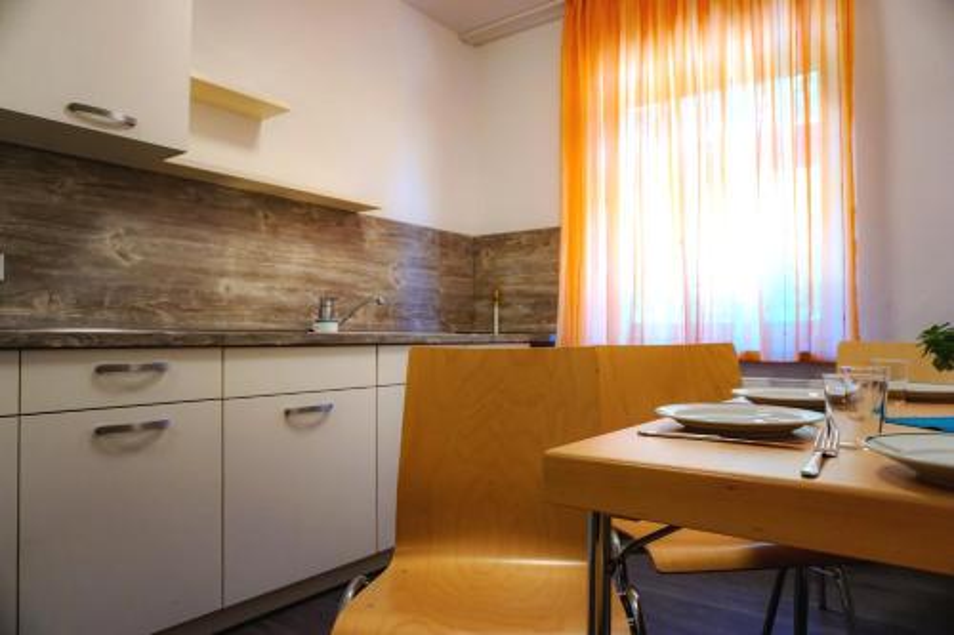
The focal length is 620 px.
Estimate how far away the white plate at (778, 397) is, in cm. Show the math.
Edge pixels: (733, 391), (824, 400)
True span: about 16.1 cm
Apparent span = sqrt((824 - 733)^2 + (400 - 391)^2) = 91 px
Distance from the camera = focal length * true span / apparent span = 620 * 16.1 / 91 = 109.7 cm
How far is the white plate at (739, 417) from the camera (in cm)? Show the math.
Edge pixels: (656, 414), (824, 415)
True span: about 20.7 cm
Apparent span = sqrt((824 - 656)^2 + (415 - 414)^2) = 168 px
Distance from the camera = focal length * true span / apparent span = 620 * 20.7 / 168 = 76.4 cm
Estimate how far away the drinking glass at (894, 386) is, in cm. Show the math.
Edge pixels: (884, 357), (899, 408)
True span: about 9.9 cm
Apparent span = sqrt((899 - 884)^2 + (408 - 357)^2) = 53 px
Distance from the camera = focal length * true span / apparent span = 620 * 9.9 / 53 = 115.8 cm
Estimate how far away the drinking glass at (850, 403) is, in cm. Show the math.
Edge pixels: (854, 368), (854, 448)
True span: about 10.9 cm
Apparent span = 448 - 368 = 80 px
Distance from the camera = focal length * true span / apparent span = 620 * 10.9 / 80 = 84.5 cm
